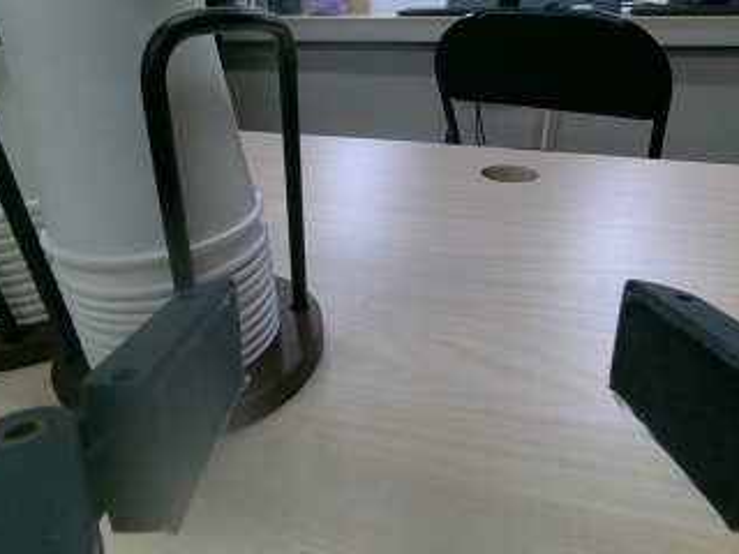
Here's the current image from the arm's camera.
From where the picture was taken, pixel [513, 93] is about 96.4 cm away.
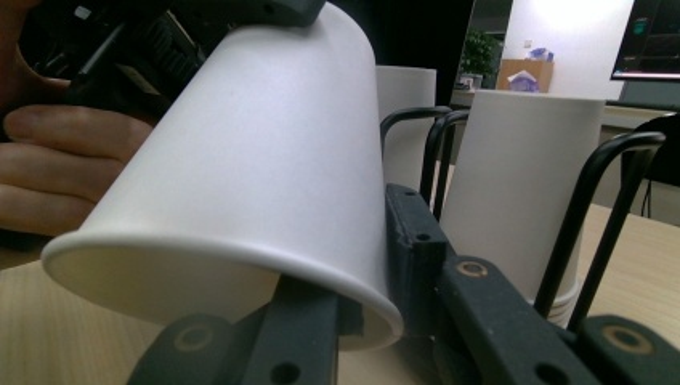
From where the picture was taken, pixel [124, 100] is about 15.1 cm away.
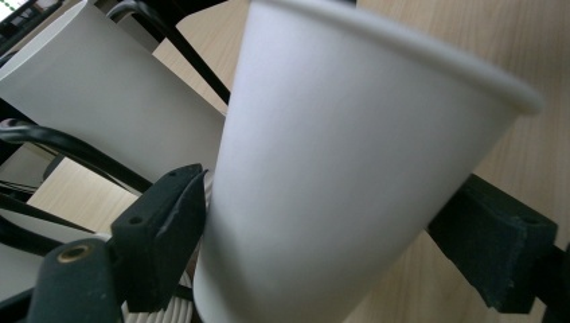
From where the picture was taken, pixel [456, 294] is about 12.9 cm away.
